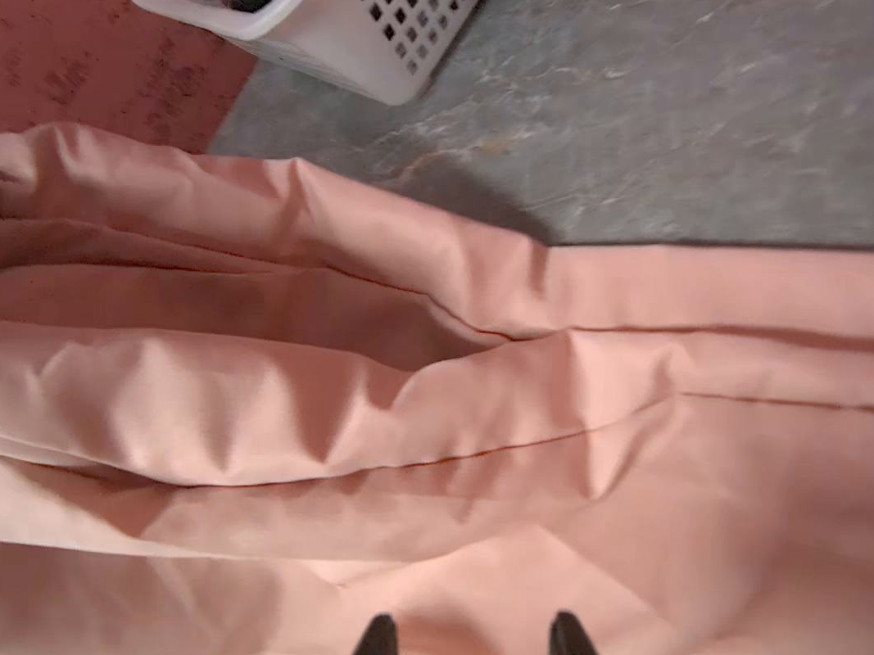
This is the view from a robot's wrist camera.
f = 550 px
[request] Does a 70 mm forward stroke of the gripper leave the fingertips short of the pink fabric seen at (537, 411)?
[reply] Yes
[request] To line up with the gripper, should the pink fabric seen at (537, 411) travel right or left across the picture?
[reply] Left
